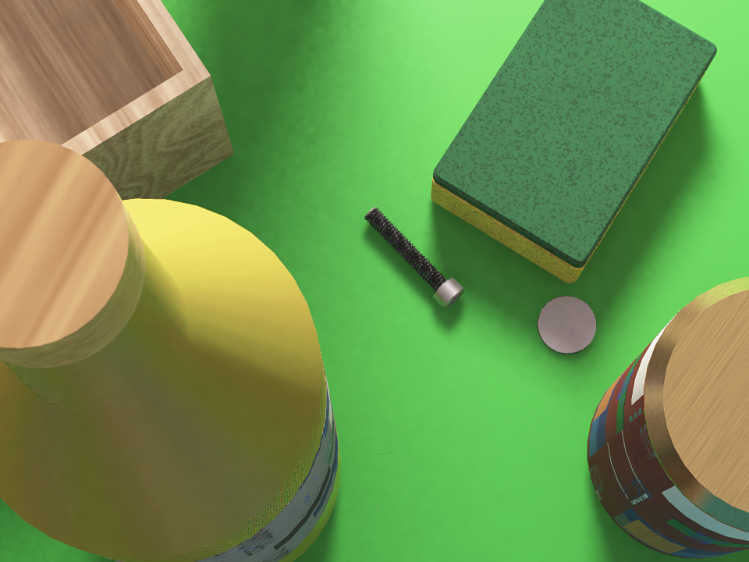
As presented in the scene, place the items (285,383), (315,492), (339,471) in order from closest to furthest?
(285,383) → (315,492) → (339,471)

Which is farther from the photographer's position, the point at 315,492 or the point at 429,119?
the point at 429,119

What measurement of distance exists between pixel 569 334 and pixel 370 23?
0.415ft

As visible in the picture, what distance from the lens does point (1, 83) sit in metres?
0.545

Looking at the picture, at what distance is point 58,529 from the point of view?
32.6 centimetres

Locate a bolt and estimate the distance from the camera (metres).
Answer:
[416,259], 0.527 metres

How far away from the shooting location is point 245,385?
1.012 feet

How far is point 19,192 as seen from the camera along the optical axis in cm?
22.7

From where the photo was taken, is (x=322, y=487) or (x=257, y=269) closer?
(x=257, y=269)

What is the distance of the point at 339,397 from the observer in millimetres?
525

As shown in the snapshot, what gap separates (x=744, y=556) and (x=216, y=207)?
8.08 inches

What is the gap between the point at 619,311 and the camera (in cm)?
53.0

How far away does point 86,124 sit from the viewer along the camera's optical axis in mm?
542

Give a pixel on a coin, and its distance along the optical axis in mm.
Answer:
(566, 325), 528 mm

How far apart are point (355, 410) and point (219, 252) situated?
0.211 metres

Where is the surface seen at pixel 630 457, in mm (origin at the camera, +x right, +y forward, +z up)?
(69, 438, -48)

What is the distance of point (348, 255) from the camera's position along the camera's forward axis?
1.755 feet

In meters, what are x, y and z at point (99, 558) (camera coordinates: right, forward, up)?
(-0.087, 0.514, -0.088)

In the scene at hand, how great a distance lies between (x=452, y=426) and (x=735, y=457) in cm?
14.0
